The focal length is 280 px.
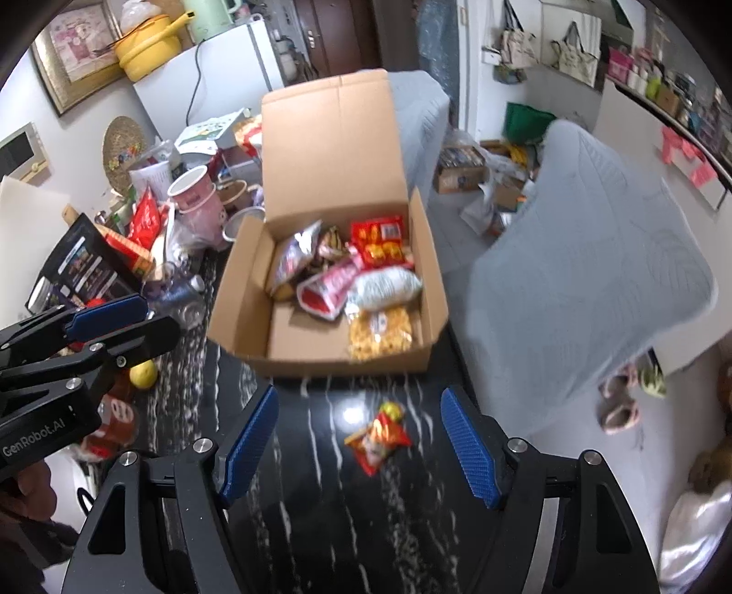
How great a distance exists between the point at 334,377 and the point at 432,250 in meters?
0.21

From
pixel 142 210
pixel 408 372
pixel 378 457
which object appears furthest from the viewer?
pixel 142 210

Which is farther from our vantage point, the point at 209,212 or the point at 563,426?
the point at 563,426

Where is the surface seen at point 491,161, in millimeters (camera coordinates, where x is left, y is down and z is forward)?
(-833, -962, 1474)

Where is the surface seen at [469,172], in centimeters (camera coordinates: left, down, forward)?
(-63.9, -82.3, 142.6)

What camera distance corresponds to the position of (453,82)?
1327 millimetres

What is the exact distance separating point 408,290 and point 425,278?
41 millimetres

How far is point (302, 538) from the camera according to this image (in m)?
0.26

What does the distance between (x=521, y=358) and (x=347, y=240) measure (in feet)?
1.44

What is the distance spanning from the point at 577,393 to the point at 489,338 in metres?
0.25

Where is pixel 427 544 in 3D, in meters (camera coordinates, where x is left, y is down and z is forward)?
(-0.079, 0.275, 0.243)

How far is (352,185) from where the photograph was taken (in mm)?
395

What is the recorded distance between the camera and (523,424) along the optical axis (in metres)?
0.51

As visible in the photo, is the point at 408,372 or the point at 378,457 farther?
the point at 408,372

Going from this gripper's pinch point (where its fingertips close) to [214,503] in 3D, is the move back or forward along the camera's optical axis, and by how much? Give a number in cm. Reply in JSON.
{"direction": "back", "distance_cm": 7.8}

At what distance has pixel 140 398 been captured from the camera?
38.9cm

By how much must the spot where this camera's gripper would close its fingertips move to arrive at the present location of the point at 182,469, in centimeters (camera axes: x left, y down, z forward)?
(5.1, 0.7, -7.1)

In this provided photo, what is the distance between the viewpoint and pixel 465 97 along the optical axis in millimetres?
1355

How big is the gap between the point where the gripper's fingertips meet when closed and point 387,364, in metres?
0.19

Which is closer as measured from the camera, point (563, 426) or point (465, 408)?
point (465, 408)

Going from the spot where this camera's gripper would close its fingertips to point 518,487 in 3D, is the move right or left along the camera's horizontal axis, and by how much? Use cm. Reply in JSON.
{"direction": "right", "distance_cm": 4.0}

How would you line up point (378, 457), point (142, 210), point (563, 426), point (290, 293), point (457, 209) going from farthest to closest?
point (457, 209) > point (563, 426) > point (142, 210) > point (290, 293) > point (378, 457)

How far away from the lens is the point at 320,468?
0.31 meters

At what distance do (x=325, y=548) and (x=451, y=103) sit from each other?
2241mm

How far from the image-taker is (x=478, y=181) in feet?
4.88

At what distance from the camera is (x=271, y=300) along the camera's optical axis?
0.43 metres

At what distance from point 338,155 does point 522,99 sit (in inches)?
76.78
